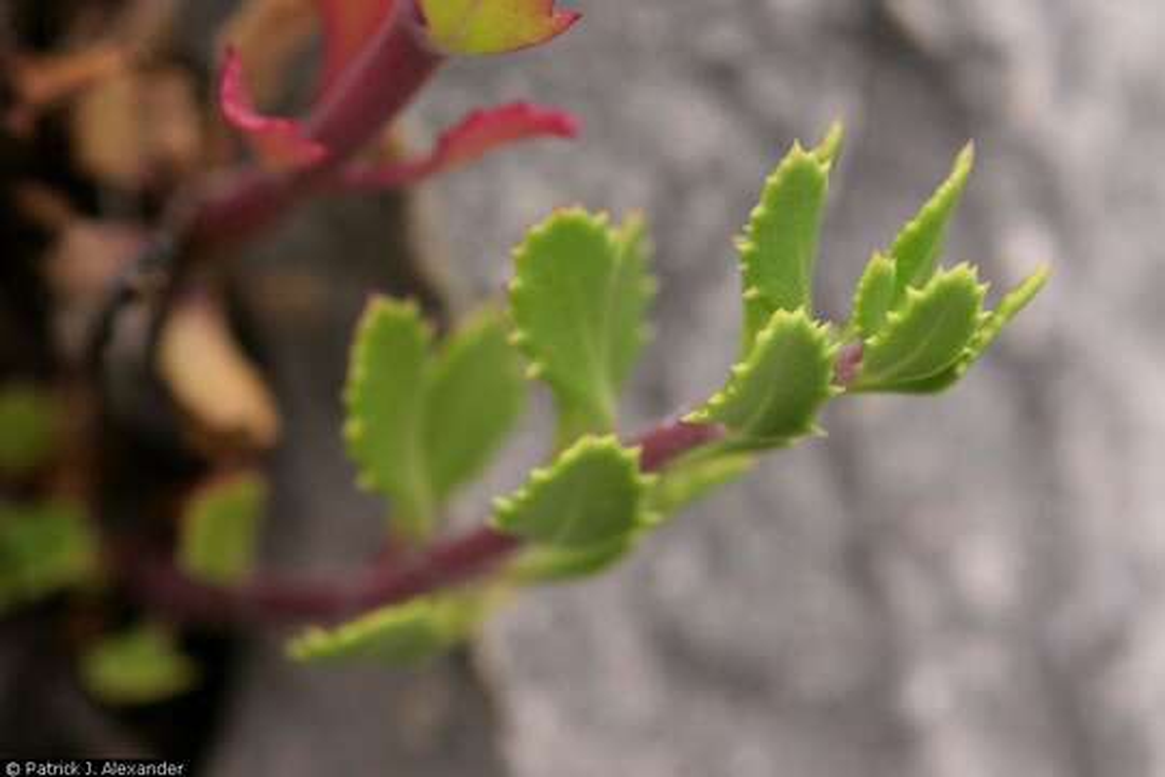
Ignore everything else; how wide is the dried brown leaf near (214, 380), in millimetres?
I'd estimate 7 mm.
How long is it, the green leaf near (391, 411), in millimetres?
Estimated 18 mm.
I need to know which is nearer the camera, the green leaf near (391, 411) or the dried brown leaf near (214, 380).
the green leaf
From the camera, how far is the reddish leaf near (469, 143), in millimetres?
171 mm, roughly.
